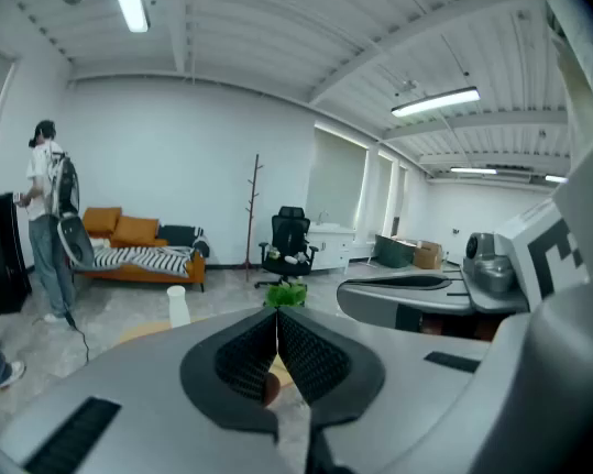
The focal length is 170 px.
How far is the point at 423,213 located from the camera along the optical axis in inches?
188.72

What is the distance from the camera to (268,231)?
2.570 meters

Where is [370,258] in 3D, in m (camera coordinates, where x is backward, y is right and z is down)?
(-3.652, 1.663, 0.508)

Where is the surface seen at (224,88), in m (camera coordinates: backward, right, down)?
(-1.713, -0.984, -2.136)

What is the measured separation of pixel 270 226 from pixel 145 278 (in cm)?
179.9

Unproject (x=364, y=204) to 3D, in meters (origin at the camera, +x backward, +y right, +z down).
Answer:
(-3.524, 1.512, -0.708)

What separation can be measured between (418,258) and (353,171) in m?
2.769

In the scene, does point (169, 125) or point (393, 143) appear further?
point (393, 143)

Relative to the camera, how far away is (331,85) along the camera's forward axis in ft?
5.419

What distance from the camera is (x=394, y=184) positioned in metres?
3.913

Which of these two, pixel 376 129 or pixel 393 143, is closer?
pixel 376 129

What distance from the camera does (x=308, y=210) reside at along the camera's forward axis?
2845 millimetres

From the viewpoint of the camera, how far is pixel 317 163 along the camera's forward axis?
2745 millimetres

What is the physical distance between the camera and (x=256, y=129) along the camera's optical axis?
2096mm

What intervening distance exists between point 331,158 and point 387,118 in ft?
4.516

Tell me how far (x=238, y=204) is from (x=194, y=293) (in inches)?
51.93

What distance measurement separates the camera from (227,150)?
198.5 cm

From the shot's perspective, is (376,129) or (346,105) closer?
(346,105)

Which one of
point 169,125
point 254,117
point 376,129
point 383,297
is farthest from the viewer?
point 376,129

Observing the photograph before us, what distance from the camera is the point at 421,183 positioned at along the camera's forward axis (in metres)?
4.556

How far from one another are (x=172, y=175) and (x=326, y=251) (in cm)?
245.7

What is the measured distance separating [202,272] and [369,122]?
3865 mm

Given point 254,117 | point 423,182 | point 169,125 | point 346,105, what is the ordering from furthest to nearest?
1. point 423,182
2. point 346,105
3. point 254,117
4. point 169,125
